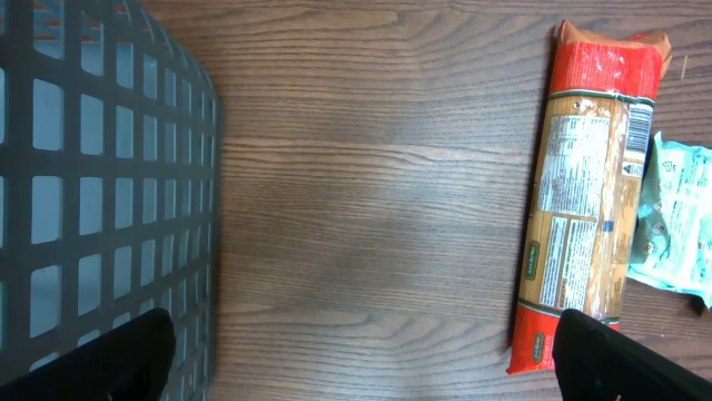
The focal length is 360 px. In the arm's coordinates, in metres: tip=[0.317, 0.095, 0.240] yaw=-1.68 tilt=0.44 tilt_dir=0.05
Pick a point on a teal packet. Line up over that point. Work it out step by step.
Teal packet: at (671, 252)
Spot straight below the gripper: (375, 233)
Gap right in the image ≈ 0.241 m
Gap up in the image ≈ -0.009 m
Image right, in the arm's axes = (cos(yaw), sin(yaw)) = (cos(-1.68), sin(-1.68)) = (-0.109, -0.994)
Image up, in the arm's axes = (-sin(yaw), cos(yaw)) = (0.994, -0.109)
Move = gap right × image right + gap up × image up = 0.241 × (-0.109, -0.994) + (-0.009) × (0.994, -0.109) = (-0.035, -0.239) m
New position = tip + move = (0.317, 0.095) + (-0.035, -0.239) = (0.282, -0.144) m
Length of the move = √((-0.035)² + (-0.239)²) = 0.242 m
Lined up to begin with (within 0.02 m)? 0.242 ≥ 0.02, so no
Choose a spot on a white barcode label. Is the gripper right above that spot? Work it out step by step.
White barcode label: at (641, 110)
Spot straight below the gripper: (375, 233)
Gap right in the image ≈ 0.214 m
Gap up in the image ≈ 0.105 m
Image right, in the arm's axes = (cos(yaw), sin(yaw)) = (cos(-1.68), sin(-1.68)) = (-0.109, -0.994)
Image up, in the arm's axes = (-sin(yaw), cos(yaw)) = (0.994, -0.109)
Move = gap right × image right + gap up × image up = 0.214 × (-0.109, -0.994) + 0.105 × (0.994, -0.109) = (0.081, -0.224) m
New position = tip + move = (0.317, 0.095) + (0.081, -0.224) = (0.398, -0.129) m
Length of the move = √(0.081² + (-0.224)²) = 0.238 m
Lined up (within 0.02 m)? 0.238 ≥ 0.02, so no
